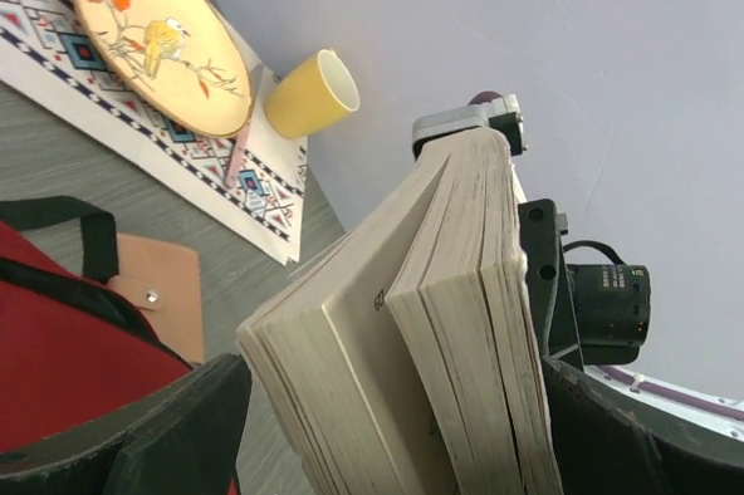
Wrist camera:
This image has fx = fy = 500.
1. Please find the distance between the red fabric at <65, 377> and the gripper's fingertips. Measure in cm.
~23.6 centimetres
